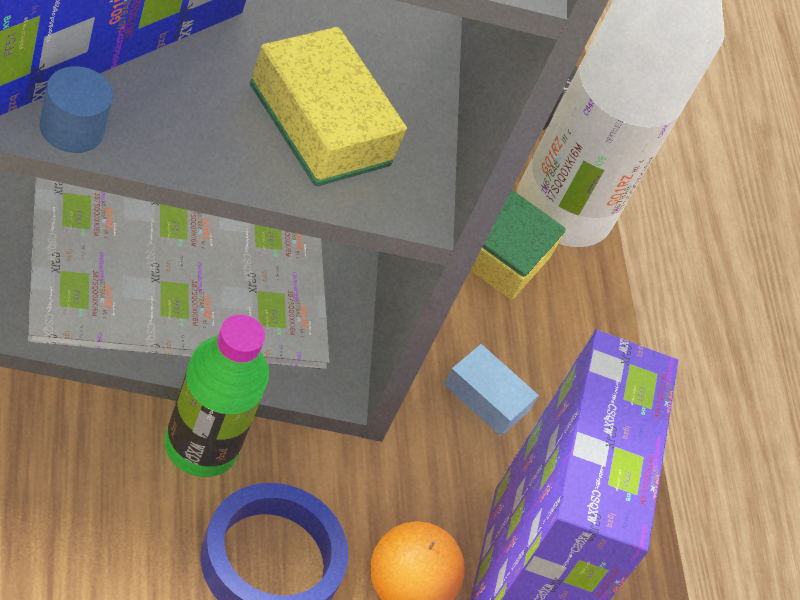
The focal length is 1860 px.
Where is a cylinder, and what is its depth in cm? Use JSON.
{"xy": [75, 109], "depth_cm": 113.7}
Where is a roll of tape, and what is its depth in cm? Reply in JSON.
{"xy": [284, 507], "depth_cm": 131.3}
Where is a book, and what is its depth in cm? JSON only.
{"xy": [168, 278], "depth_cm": 138.6}
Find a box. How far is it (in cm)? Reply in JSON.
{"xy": [582, 481], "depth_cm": 115.0}
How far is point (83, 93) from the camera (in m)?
1.146
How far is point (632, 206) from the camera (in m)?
2.919
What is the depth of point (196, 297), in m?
1.383
